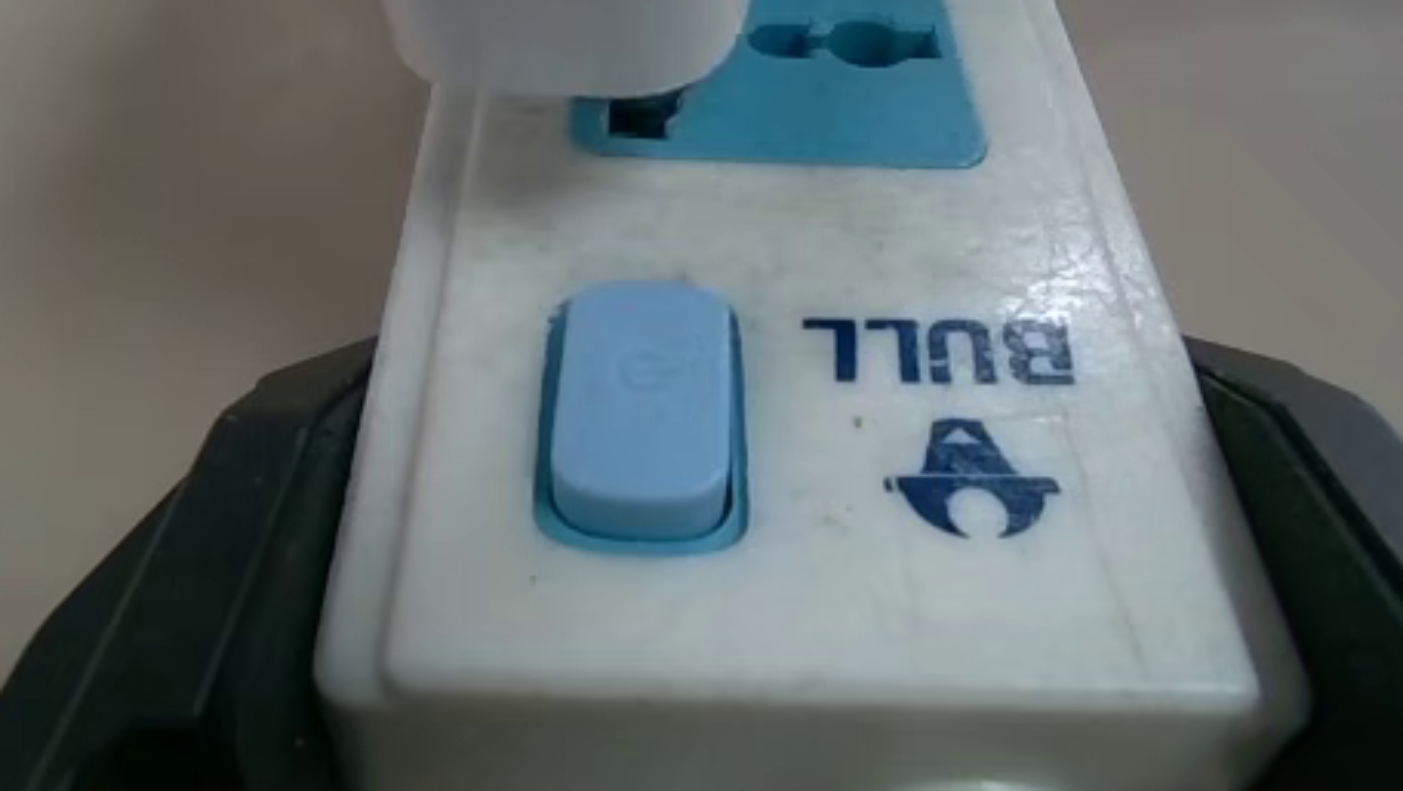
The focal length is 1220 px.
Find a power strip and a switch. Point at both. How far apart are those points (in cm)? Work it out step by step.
Power strip: pixel (983, 626), depth ≈ 6.9 cm
Switch: pixel (647, 380), depth ≈ 7.6 cm
Offset in the image plane ≈ 2.4 cm
Depth offset = 7.6 − 6.9 = 0.7 cm
Total distance = √(offset in the image plane² + depth offset²) = √(2.4² + 0.7²) = 2.5 cm
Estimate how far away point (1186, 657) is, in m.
0.07
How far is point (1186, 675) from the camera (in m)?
0.07
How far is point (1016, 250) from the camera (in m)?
0.09
